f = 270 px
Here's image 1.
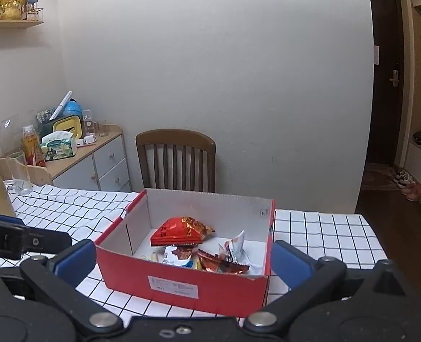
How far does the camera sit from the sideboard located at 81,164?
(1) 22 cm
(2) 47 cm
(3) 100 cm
(3)
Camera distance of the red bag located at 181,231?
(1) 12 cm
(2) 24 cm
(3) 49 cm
(3)
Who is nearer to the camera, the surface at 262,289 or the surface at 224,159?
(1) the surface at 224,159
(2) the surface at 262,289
(2)
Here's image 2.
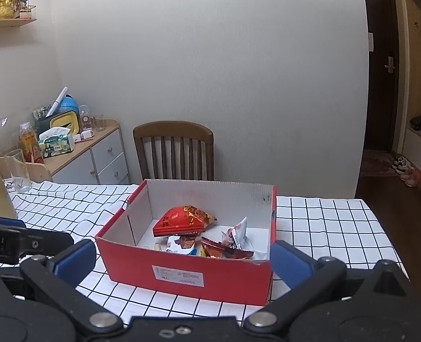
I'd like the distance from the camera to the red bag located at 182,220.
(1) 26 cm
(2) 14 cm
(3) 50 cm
(3)
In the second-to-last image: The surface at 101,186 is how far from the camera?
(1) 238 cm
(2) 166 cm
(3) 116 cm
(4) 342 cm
(3)
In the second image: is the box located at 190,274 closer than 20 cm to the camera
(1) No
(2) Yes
(1)
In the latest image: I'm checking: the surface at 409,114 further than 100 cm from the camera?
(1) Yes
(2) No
(1)
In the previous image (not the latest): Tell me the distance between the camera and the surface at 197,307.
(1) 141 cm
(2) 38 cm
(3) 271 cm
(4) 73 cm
(2)
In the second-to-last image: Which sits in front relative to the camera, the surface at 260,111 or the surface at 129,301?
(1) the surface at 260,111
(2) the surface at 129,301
(2)
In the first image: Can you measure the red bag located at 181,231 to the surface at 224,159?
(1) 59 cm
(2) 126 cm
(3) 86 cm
(3)
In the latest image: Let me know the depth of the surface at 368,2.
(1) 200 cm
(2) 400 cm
(1)
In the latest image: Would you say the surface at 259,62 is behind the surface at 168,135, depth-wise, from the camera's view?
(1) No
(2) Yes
(1)
